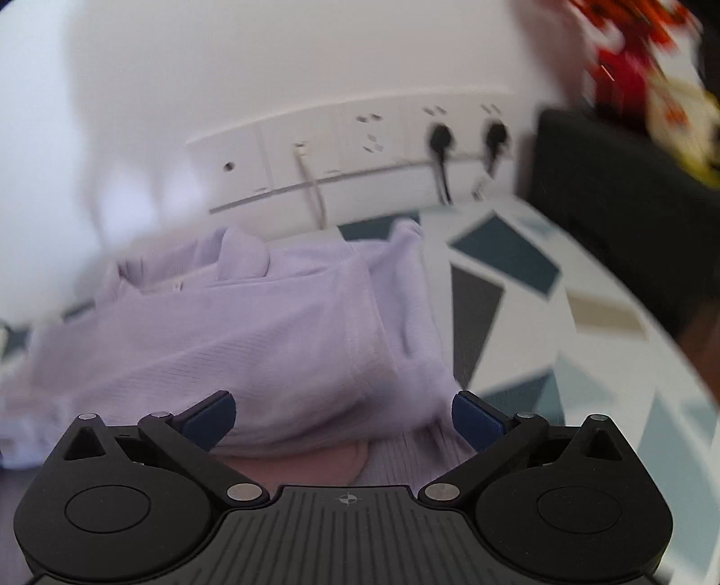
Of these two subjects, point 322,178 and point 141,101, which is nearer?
point 141,101

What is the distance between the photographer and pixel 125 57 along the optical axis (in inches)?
8.58

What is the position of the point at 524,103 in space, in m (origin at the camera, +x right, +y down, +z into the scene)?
(0.250, -0.282, 0.351)

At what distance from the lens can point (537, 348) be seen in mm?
205

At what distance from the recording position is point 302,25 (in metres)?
0.25

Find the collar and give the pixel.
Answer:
(243, 257)

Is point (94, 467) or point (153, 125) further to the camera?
point (153, 125)

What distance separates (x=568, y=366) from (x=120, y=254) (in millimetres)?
479

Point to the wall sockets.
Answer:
[360, 149]

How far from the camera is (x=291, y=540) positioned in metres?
0.04

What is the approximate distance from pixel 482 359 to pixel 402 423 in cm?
7.7

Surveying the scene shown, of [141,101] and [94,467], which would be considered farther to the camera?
[141,101]

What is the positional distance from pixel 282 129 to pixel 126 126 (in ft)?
0.58

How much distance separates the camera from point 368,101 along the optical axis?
326 millimetres

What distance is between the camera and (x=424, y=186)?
40.5cm

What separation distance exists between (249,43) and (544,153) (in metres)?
0.35

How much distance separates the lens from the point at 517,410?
0.18 metres

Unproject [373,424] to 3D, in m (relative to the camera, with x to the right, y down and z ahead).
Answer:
(0.015, 0.059, 0.166)

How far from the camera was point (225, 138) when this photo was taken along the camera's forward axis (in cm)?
31.5
